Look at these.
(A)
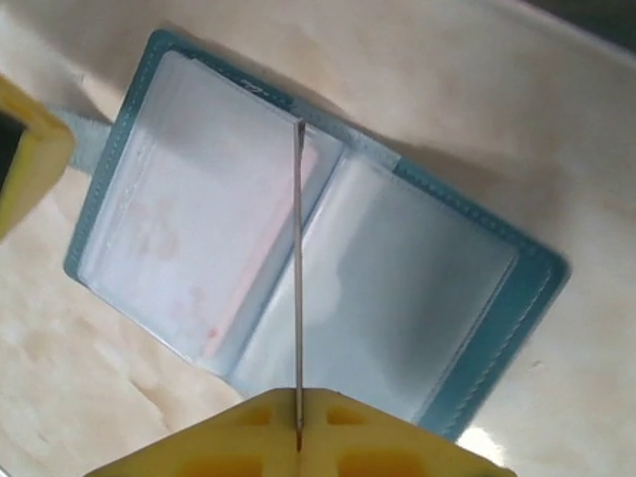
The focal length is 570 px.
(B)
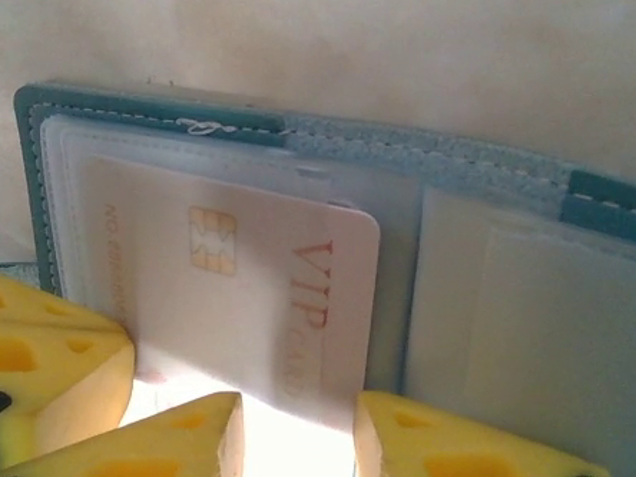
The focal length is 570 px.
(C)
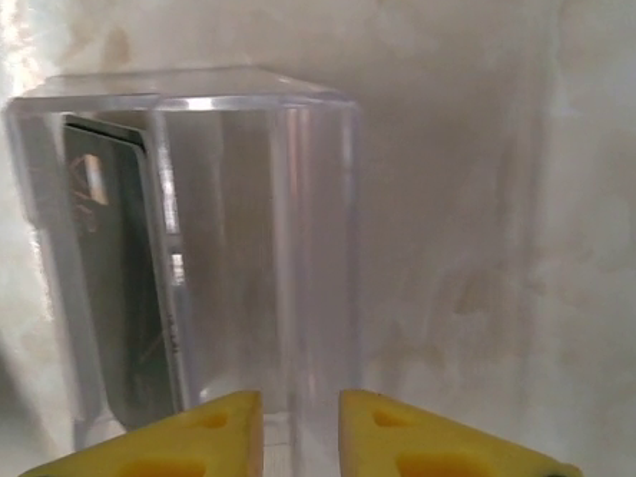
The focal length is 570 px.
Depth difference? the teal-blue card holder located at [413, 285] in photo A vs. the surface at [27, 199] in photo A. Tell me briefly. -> 3.8 centimeters more distance.
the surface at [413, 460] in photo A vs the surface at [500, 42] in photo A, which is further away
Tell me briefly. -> Probably the surface at [500, 42] in photo A.
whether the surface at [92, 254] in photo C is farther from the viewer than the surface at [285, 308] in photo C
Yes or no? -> No
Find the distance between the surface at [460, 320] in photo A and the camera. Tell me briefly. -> 18.3 centimeters, roughly.
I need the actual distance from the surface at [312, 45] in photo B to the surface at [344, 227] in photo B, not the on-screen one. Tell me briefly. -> Somewhere around 2.7 centimeters.
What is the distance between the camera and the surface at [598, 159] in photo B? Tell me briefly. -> Maybe 7.3 centimeters.
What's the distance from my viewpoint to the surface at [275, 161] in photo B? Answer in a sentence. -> Its depth is about 8.6 centimeters.
